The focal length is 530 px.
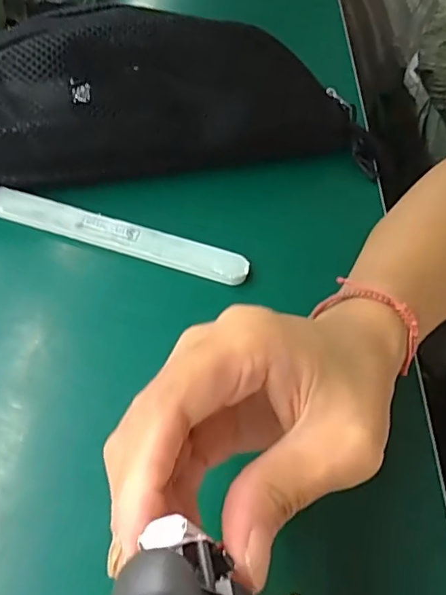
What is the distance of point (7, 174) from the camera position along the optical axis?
0.324 m

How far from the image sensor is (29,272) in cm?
30.5

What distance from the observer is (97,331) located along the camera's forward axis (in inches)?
11.26

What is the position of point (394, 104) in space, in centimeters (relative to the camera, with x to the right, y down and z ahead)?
(44.0, -50.1, 138.6)

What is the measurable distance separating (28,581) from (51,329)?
11.8 centimetres

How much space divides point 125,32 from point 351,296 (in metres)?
0.206

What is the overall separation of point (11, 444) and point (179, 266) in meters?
0.134

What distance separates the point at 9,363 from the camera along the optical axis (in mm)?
270

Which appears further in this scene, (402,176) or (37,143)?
(402,176)

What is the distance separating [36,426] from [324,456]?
14.5 centimetres

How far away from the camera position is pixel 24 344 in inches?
10.90

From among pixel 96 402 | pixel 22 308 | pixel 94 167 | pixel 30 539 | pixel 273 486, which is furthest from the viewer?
pixel 94 167

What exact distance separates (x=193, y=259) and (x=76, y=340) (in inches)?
3.25

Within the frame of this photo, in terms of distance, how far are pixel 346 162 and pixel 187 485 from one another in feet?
0.901

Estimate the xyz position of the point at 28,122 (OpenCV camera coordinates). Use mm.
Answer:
(-118, -106, 305)

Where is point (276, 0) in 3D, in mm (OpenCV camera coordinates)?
(62, -342, 594)

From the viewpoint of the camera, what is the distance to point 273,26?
25.95 inches

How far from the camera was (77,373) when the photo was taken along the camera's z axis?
27.0 centimetres

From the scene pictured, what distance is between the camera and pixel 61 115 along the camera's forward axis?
0.309 meters

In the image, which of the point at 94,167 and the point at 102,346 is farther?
the point at 94,167

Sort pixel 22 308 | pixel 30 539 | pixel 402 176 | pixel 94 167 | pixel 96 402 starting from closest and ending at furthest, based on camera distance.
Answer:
pixel 30 539 < pixel 96 402 < pixel 22 308 < pixel 94 167 < pixel 402 176

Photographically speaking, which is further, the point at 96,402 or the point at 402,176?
the point at 402,176

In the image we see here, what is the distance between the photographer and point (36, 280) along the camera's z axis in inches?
11.85
